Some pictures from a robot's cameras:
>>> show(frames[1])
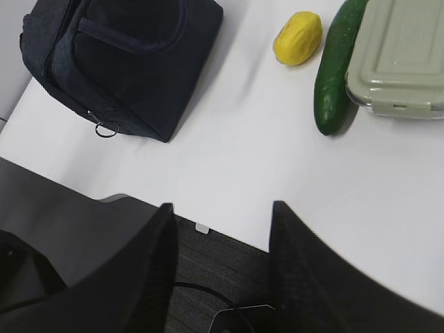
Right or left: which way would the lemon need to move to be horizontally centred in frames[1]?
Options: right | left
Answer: left
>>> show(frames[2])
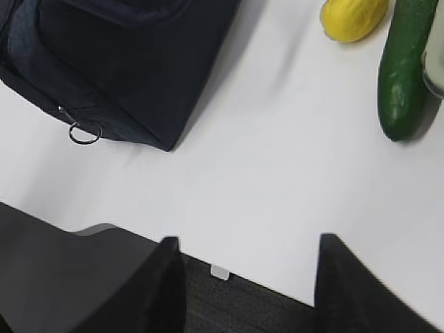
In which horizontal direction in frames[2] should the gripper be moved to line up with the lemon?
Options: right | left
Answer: right
